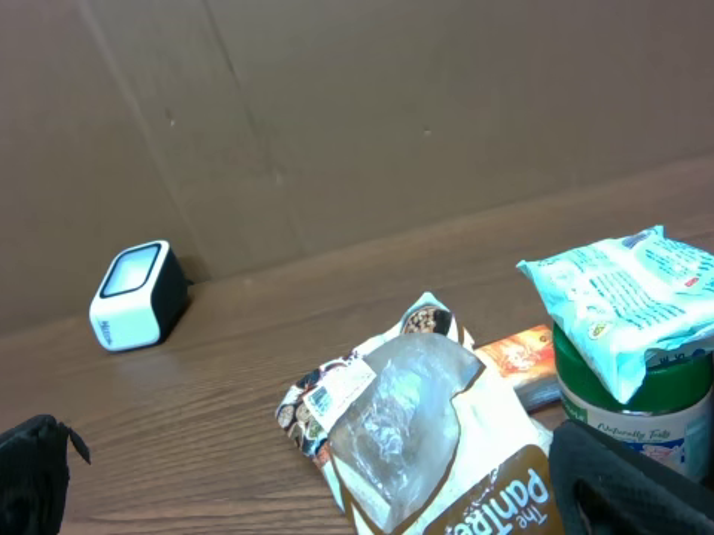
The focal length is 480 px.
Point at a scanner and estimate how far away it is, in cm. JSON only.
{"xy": [137, 293], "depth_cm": 56.5}
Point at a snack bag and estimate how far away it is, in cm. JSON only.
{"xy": [435, 424], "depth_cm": 26.1}
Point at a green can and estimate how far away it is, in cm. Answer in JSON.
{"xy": [676, 390], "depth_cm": 18.8}
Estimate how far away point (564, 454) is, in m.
0.090
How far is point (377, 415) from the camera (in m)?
0.291
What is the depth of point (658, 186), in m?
0.505
